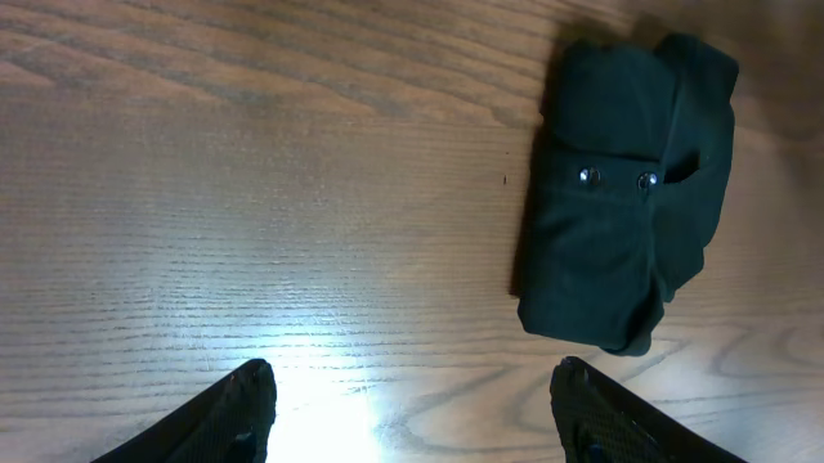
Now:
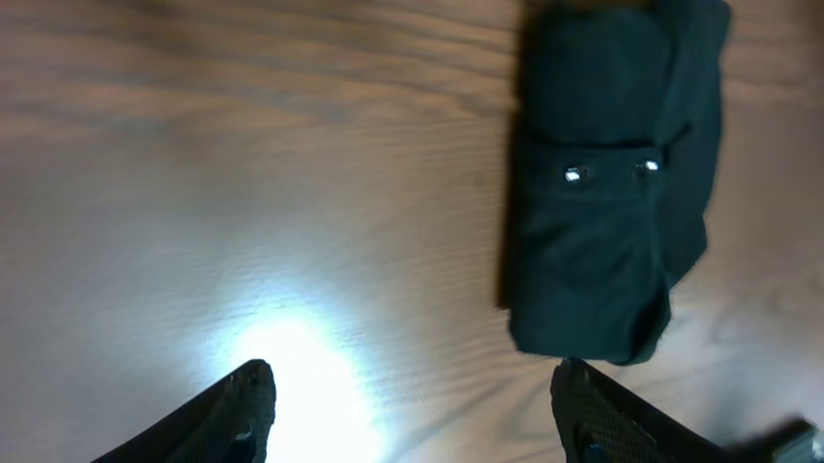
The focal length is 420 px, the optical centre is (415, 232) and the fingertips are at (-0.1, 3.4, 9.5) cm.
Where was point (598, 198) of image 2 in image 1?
[605, 199]
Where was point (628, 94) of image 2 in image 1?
[637, 116]
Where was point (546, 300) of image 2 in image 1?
[554, 284]
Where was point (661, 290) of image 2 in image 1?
[653, 289]
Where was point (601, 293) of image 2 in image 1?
[603, 285]
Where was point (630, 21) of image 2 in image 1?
[641, 59]
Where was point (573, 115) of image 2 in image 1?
[588, 128]
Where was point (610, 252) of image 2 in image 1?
[612, 248]
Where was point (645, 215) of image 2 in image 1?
[644, 221]
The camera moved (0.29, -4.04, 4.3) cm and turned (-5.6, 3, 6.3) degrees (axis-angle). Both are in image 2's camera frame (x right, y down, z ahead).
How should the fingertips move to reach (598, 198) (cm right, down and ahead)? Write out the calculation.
Same point in image 1: (605, 199)
Lens distortion: small
Corrected for the turn = (605, 199) rotated by (5.6, -3, -6.3) degrees = (575, 139)
Parallax in y = 139 - 198 = -59 px
Pixels from centre = 139 - 232 = -93 px
Depth = (focal length · move down - pixels from centre · move ahead) / parallax = (420 · (-4.04) - (-93) · 4.3) / (-59) = (-1696.8 - (-399.9)) / (-59) = -1296.9 / (-59) = 22.0 cm
Right of the camera = (x - centre x) · depth / focal length = (598 - 415) · 22.0 / 420 = 9.6 cm
Down from the camera = (y - centre y) · depth / focal length = (198 - 232) · 22.0 / 420 = -1.8 cm
Offset = (right, down, depth) - fingertips = (9.6, -1.8, 22.0) - (-0.1, 3.4, 9.5) = (9.7, -5.2, 12.5) cm
Between the fingers? no
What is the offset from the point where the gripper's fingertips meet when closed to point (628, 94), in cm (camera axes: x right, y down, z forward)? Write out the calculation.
Same point in image 1: (637, 116)
Lens distortion: small
Corrected for the turn = (637, 116) rotated by (5.6, -3, -6.3) degrees = (600, 51)
Parallax in y = 51 - 94 = -43 px
Pixels from centre = 51 - 232 = -181 px
Depth = (focal length · move down - pixels from centre · move ahead) / parallax = (420 · (-4.04) - (-181) · 4.3) / (-43) = (-1696.8 - (-778.3)) / (-43) = -918.5 / (-43) = 21.4 cm
Right of the camera ≈ 11.0 cm
Down from the camera ≈ -7.1 cm
Offset = (right, down, depth) - fingertips = (11.0, -7.1, 21.4) - (-0.1, 3.4, 9.5) = (11.1, -10.5, 11.9) cm
Between the fingers? no
